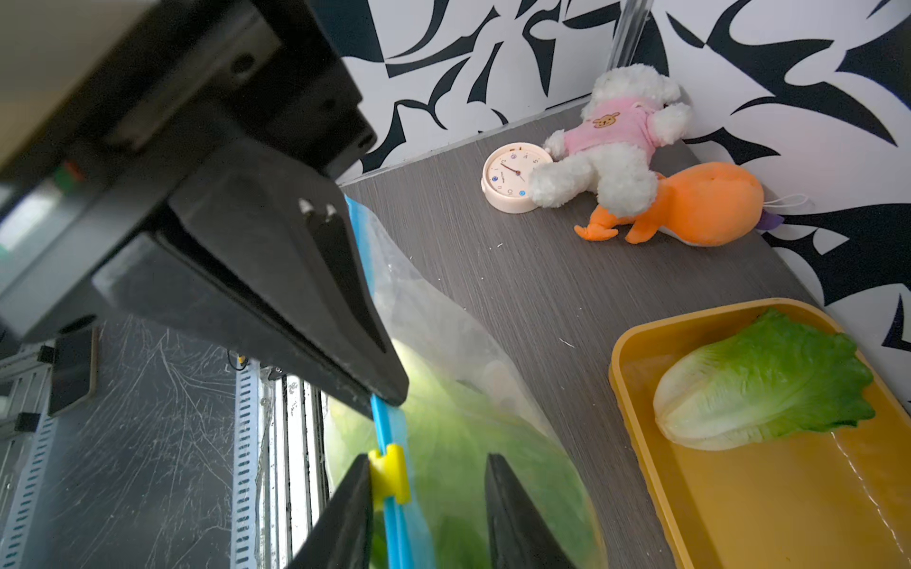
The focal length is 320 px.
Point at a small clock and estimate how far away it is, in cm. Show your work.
Pixel: (512, 178)
Edge pixels: (502, 211), (524, 142)
Size in pixels = √((524 − 502)² + (211 − 142)²) = 72 px
True size ≈ 13.3 cm
Distance = focal length × true size ÷ size in pixels = 320 × 13.3 ÷ 72 = 59.1 cm
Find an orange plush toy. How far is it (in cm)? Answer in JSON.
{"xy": [689, 206], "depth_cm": 42.9}
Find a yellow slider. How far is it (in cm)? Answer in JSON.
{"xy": [390, 475], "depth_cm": 8.8}
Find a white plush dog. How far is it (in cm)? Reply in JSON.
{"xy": [617, 148], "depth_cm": 47.2}
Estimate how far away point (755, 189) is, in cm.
40.5
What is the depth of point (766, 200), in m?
0.47
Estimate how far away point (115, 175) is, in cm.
6.9
